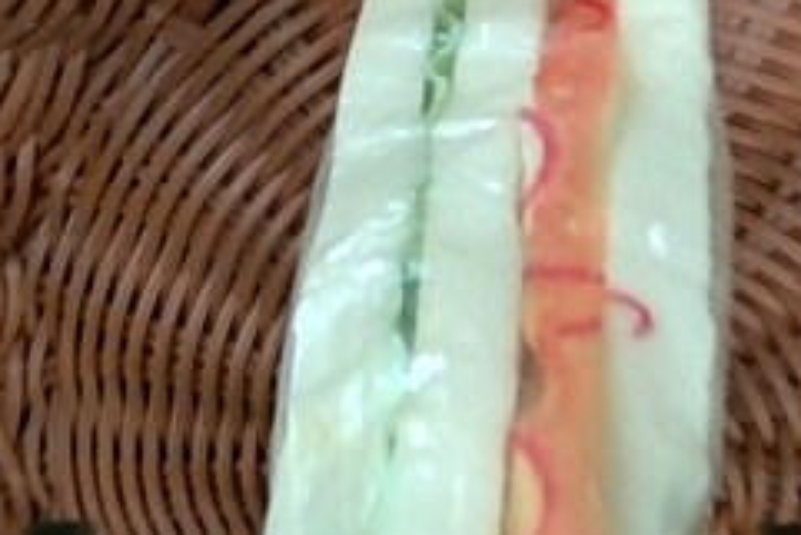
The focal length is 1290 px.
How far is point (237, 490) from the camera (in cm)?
24.0
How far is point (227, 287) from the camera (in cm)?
23.5
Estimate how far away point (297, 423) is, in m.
0.142
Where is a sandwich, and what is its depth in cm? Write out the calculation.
Position in the image: (503, 427)
Endpoints: (284, 378), (719, 378)
Size in pixels = 719 - 284 = 435 px
True size ~ 4.9 cm
Distance = focal length * true size / size in pixels = 1290 * 4.9 / 435 = 14.5 cm
